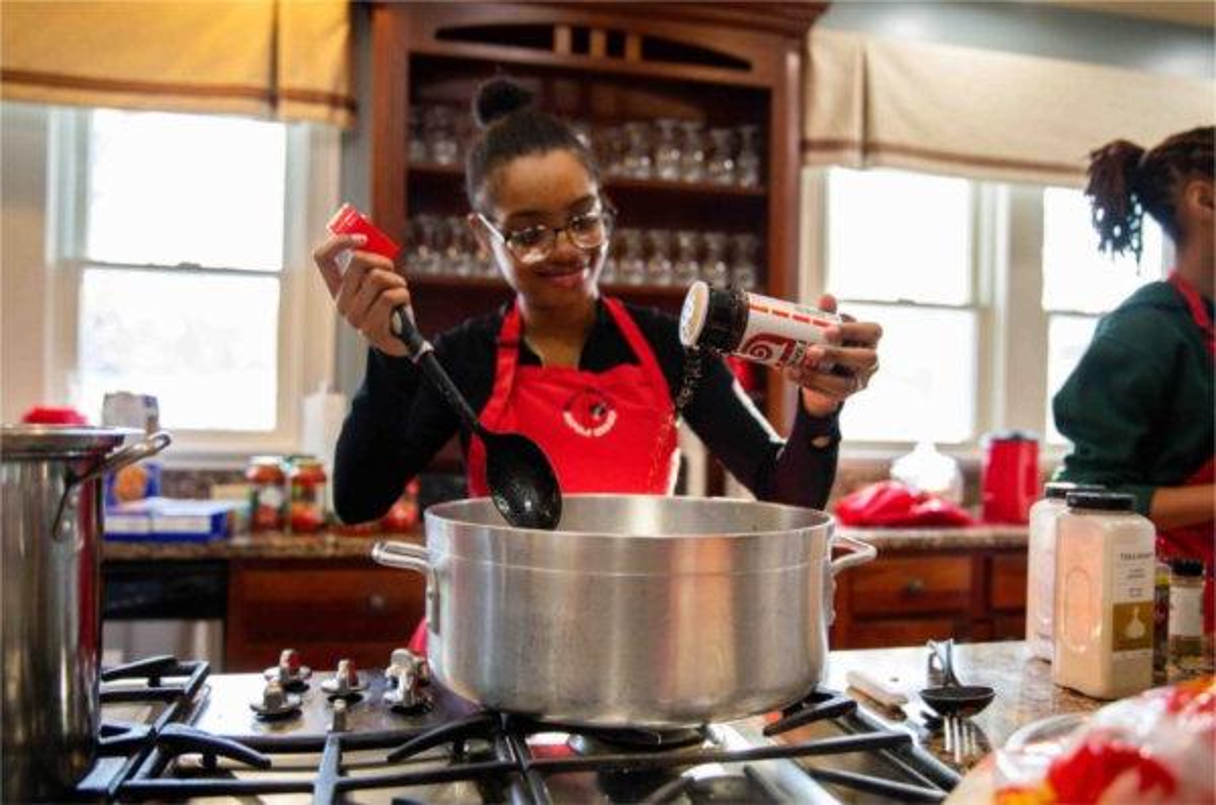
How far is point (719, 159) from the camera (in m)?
2.531
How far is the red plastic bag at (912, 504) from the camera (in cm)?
242.2
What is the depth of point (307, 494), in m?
2.119
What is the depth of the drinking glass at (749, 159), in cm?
254.3
